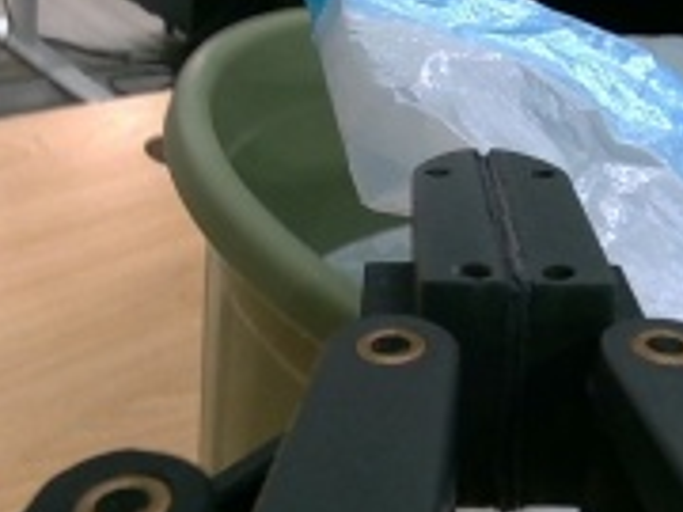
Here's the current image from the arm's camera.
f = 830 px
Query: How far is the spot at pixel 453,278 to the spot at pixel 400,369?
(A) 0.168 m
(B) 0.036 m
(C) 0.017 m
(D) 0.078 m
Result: (C)
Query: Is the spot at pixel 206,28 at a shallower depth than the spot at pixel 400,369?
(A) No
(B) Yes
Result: (A)
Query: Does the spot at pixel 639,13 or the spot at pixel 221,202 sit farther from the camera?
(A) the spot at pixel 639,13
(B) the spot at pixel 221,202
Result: (A)
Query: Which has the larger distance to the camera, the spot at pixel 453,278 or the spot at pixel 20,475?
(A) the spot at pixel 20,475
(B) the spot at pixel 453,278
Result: (A)
